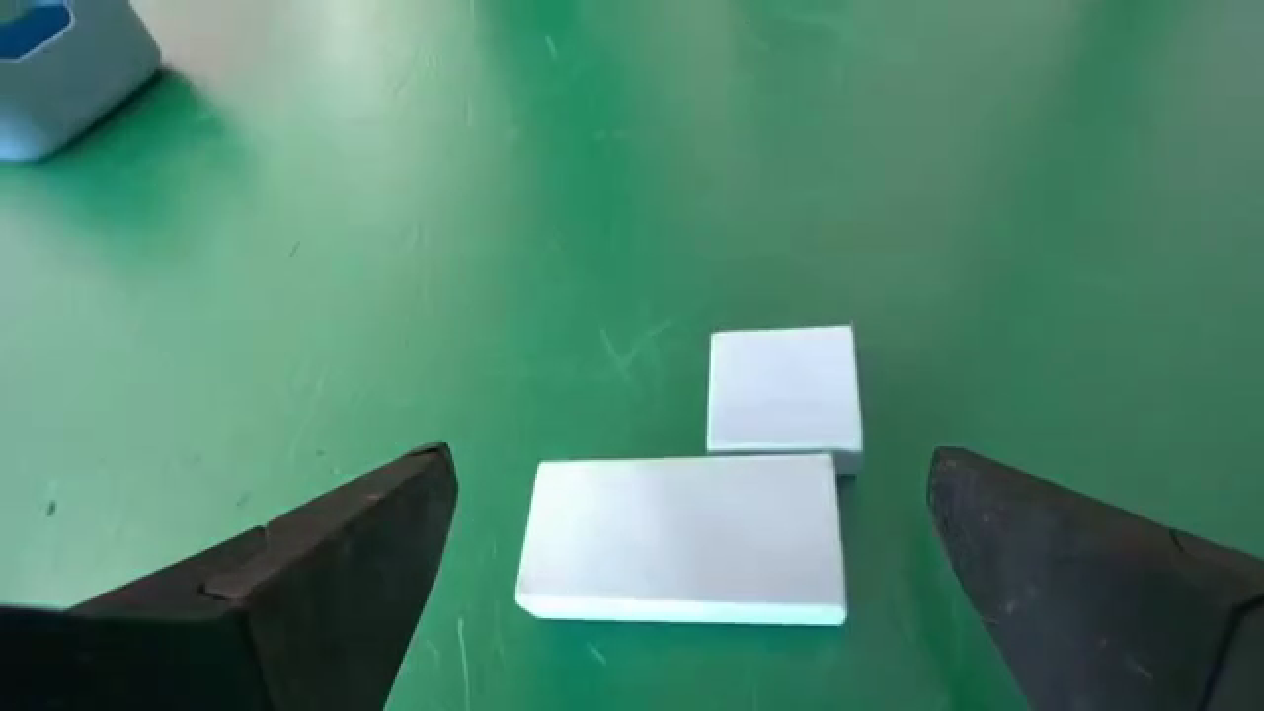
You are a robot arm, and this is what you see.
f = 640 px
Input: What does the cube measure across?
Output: I'd put it at 2.9 cm.
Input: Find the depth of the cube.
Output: Close to 12.6 cm.
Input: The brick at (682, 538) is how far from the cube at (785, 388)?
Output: Approximately 3.6 cm.
